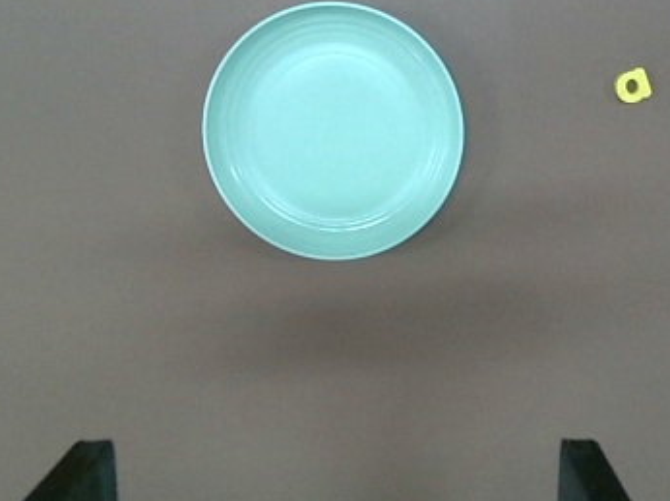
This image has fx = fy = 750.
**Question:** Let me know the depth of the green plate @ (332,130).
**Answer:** Maybe 59 cm.

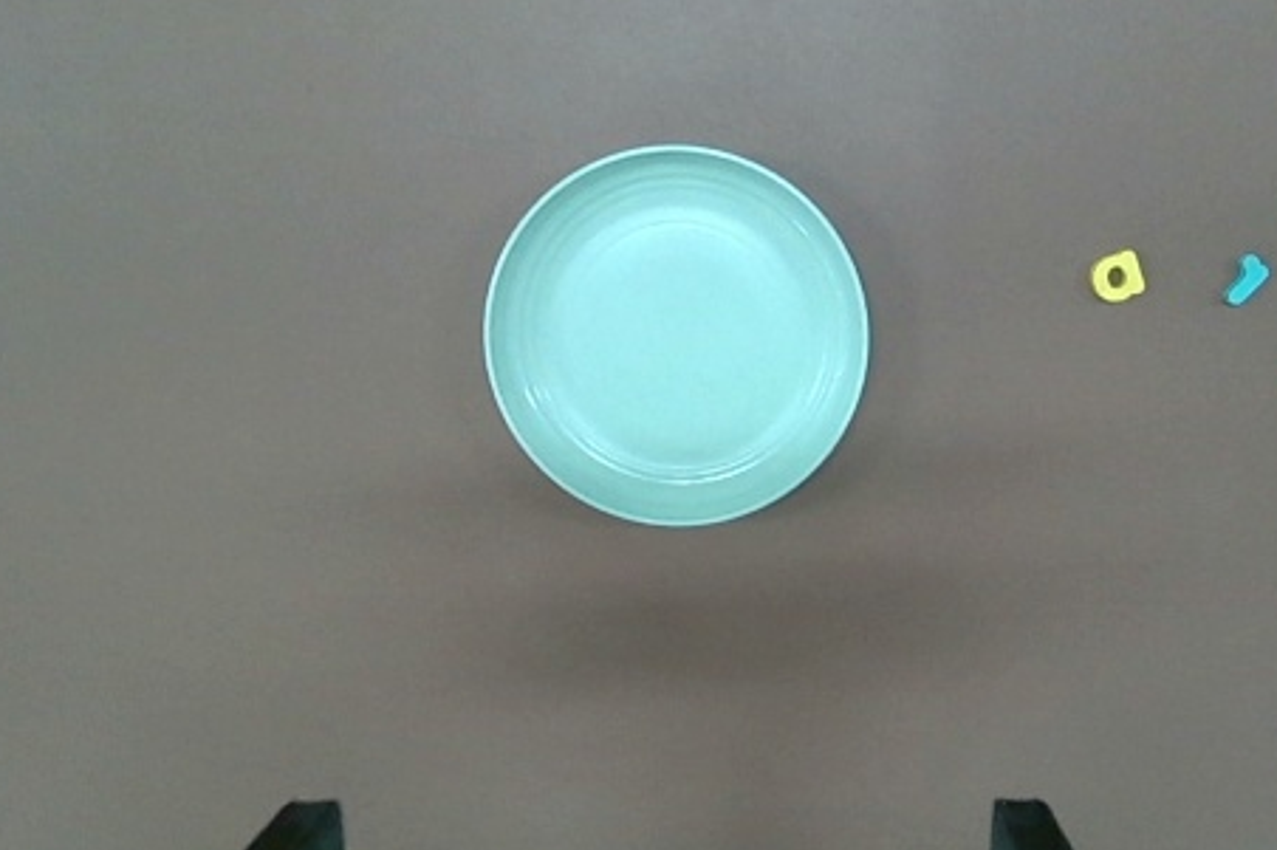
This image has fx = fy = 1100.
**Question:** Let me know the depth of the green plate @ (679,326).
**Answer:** Maybe 58 cm.

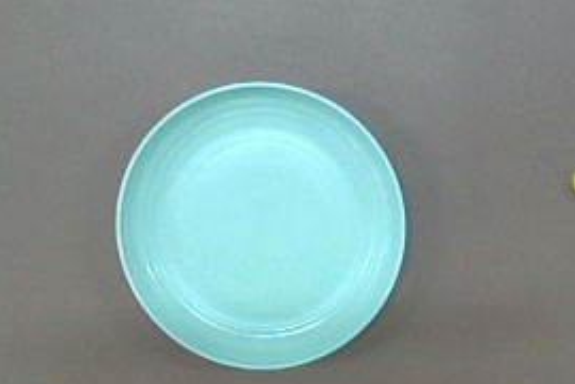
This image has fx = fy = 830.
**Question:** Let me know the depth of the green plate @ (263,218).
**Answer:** Maybe 58 cm.

